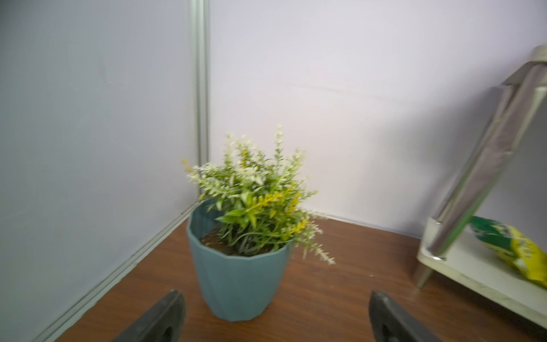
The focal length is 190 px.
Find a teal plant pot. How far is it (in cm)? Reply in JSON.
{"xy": [238, 280], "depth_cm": 20.3}
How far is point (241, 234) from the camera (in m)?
0.207
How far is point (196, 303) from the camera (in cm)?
26.4
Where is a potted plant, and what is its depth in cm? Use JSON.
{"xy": [230, 261], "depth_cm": 19.1}
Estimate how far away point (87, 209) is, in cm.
26.7
